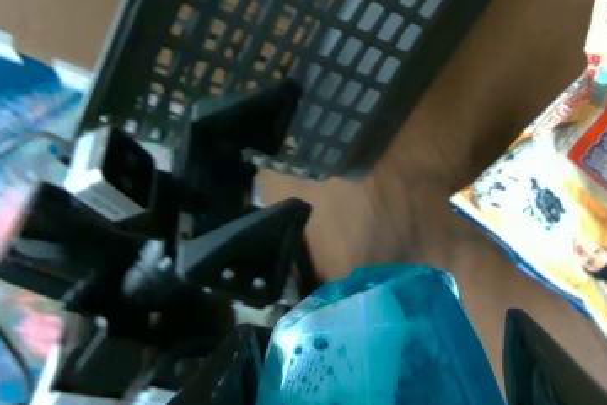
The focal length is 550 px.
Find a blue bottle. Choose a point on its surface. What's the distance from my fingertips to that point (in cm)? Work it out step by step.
Where the fingertips would meet: at (368, 365), depth ≈ 9.5 cm
Blue bottle: at (380, 395), depth ≈ 7.6 cm
Ahead = object depth - fingertip depth = 7.6 - 9.5 = -1.9 cm
Right of the fingertips ≈ 0.2 cm
Down from the fingertips ≈ -0.2 cm
Straight-line distance = √(ahead² + right² + down²) = √((-1.9)² + 0.2² + (-0.2)²) = 1.9 cm
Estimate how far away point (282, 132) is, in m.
0.387
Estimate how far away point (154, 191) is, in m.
0.333
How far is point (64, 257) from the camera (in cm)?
35.7
